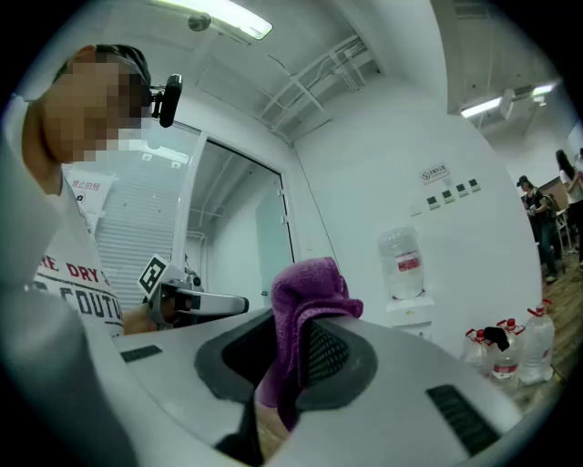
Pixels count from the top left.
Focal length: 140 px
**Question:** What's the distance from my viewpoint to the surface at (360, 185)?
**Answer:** 44.4 in

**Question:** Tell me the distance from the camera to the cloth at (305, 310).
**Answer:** 3.2 in

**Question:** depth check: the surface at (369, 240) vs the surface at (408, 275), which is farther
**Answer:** the surface at (369, 240)

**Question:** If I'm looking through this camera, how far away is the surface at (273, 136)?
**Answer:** 63.9 in

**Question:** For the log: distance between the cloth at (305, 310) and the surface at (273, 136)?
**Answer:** 82.9 in

